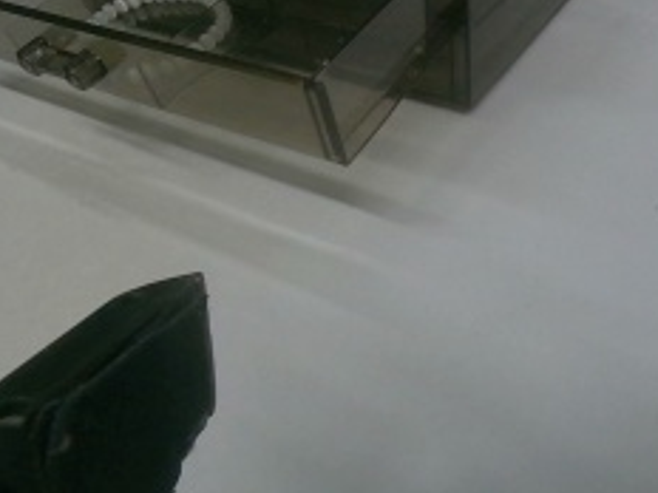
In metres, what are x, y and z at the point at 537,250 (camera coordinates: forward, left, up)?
(0.190, -0.067, -0.001)

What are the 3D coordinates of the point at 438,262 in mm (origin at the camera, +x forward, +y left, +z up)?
(195, -35, -5)

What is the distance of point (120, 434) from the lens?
0.068m

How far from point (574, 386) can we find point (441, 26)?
0.136 metres

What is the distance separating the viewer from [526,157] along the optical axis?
223 millimetres

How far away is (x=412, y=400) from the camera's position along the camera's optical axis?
0.532 feet

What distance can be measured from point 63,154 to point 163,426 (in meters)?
0.225

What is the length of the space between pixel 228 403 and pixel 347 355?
0.113 ft

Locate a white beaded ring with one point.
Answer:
(165, 15)

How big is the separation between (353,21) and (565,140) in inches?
3.76

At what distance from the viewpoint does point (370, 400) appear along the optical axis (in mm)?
165

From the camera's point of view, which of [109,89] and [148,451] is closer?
[148,451]

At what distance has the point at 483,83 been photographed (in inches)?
9.81

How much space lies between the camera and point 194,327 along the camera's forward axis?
0.254 feet

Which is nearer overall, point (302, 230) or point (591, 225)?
point (591, 225)

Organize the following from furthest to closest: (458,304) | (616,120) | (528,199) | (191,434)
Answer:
(616,120)
(528,199)
(458,304)
(191,434)

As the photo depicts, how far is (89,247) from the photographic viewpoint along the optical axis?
0.230 metres

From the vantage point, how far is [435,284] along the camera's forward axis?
189 mm
